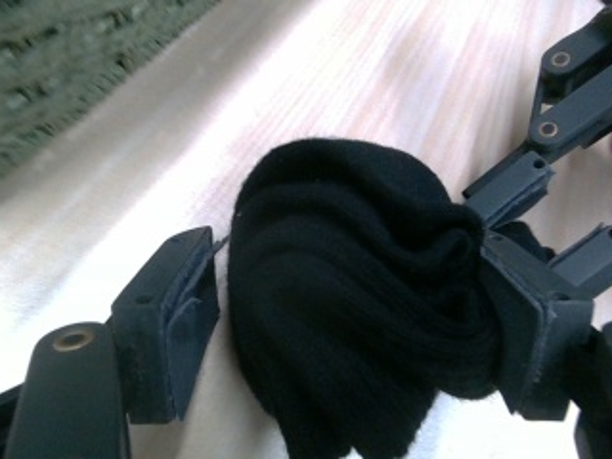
Input: What's the depth of the spot at pixel x=563, y=393 in this frame?
Output: 7.0 centimetres
Input: What's the camera depth reading for the spot at pixel x=148, y=79?
Output: 12.5 centimetres
Input: What's the range from the camera to the cloth near x=347, y=251?
Output: 8.0 centimetres
Input: Work out how far the spot at pixel x=318, y=146 is from the camera's viewpoint.
Output: 8.8 centimetres
